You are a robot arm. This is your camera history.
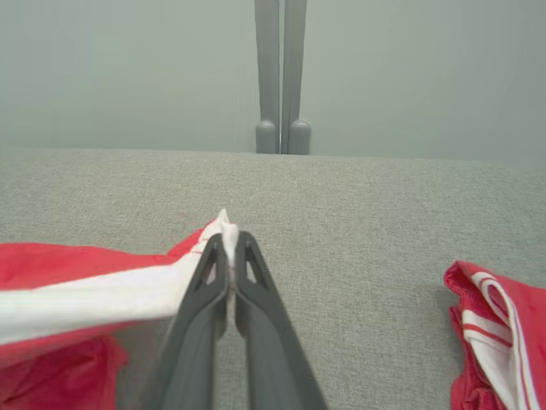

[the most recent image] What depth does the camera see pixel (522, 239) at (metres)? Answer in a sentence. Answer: The distance between the camera and pixel (522, 239) comes out to 0.289 metres.
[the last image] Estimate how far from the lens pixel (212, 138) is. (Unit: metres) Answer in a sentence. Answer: The camera sees pixel (212, 138) at a depth of 0.682 metres.
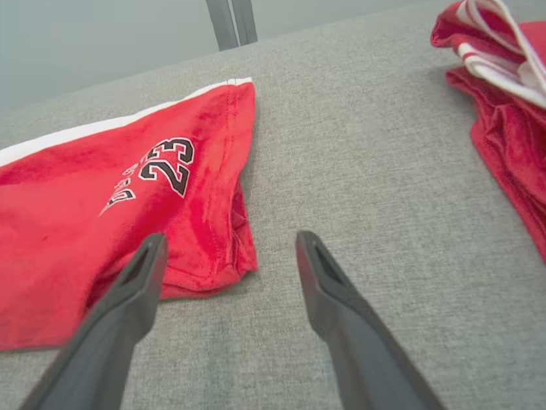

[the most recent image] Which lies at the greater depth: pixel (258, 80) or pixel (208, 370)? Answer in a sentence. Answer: Comparing how far pixel (258, 80) and pixel (208, 370) are from the camera, the farther is pixel (258, 80).
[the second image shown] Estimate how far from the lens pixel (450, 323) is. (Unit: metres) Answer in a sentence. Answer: Measured from the camera, pixel (450, 323) is 0.136 metres away.
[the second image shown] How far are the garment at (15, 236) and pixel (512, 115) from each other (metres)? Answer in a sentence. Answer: The vector from the garment at (15, 236) to pixel (512, 115) has a length of 0.266 metres.
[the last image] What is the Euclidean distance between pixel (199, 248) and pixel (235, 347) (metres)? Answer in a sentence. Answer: The estimated distance from pixel (235, 347) to pixel (199, 248) is 0.049 metres.
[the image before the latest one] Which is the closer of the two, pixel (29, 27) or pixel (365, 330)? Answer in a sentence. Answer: Of pixel (365, 330) and pixel (29, 27), the one nearer the lens is pixel (365, 330).
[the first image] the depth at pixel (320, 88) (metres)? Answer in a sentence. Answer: Pixel (320, 88) sits 0.595 metres from the camera.
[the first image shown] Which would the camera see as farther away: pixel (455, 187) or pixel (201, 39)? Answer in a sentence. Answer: Of pixel (455, 187) and pixel (201, 39), the one sitting further away is pixel (201, 39).
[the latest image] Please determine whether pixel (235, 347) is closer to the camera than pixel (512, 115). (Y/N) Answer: Y.
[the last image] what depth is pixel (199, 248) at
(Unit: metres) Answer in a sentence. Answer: The camera sees pixel (199, 248) at a depth of 0.156 metres.
